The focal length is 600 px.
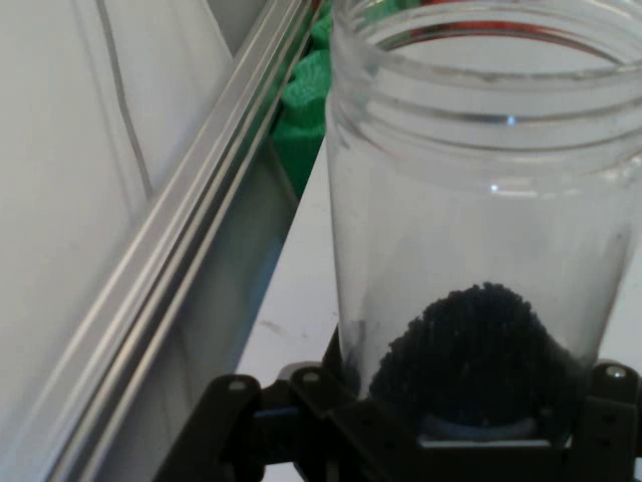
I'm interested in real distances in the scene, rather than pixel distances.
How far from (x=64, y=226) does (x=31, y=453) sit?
20.9 cm

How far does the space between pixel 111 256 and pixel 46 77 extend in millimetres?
182

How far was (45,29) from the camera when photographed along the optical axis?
567mm

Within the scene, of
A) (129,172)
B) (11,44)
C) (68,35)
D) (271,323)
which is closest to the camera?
(271,323)

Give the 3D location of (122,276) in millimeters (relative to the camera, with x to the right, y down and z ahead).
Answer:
(-190, 34, 584)

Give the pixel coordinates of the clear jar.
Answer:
(482, 222)

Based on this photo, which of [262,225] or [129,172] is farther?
[262,225]

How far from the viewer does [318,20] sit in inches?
36.68

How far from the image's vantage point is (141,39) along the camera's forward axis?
2.260 feet

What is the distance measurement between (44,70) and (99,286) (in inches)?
8.23

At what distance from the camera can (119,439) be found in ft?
2.083

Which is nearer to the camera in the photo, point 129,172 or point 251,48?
point 129,172

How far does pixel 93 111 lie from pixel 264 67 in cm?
25.5

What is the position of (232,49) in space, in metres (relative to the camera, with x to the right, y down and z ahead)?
(-0.125, -0.268, 0.855)

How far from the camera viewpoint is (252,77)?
0.784 metres

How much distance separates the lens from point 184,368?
0.746 meters

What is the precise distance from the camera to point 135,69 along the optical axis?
0.677 m

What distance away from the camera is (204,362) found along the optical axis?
2.579 feet
